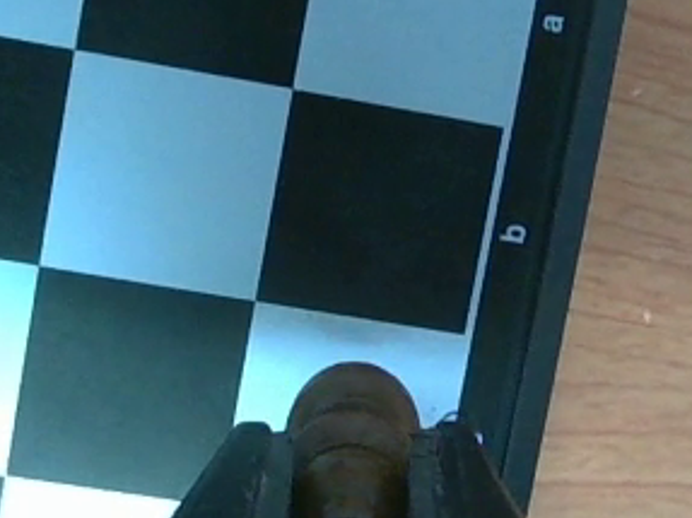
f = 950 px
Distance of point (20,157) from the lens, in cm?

About 13.4 cm

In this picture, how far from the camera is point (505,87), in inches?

About 5.4 in

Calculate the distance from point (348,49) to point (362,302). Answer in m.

About 0.037 m

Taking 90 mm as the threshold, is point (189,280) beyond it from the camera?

Yes

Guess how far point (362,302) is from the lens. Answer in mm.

About 142 mm

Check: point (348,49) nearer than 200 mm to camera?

Yes

